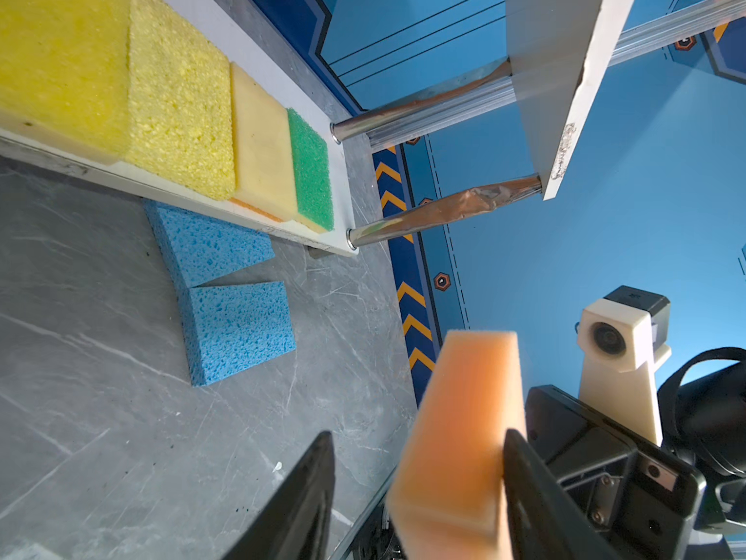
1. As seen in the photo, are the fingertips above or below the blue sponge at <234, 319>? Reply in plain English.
The fingertips appear below the blue sponge at <234, 319> in the photo.
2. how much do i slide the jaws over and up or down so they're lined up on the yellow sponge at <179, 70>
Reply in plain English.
The move is 16.6 centimeters to the left and 9.7 centimeters up.
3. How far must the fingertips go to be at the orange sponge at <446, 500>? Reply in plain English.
The fingertips are 1.5 centimeters from the orange sponge at <446, 500>.
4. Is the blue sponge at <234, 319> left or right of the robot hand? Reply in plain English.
I'm going with left.
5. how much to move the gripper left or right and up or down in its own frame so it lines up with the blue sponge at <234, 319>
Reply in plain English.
To line the gripper up with the blue sponge at <234, 319> in its own frame, it should move 17.1 centimeters to the left and 9.6 centimeters down.
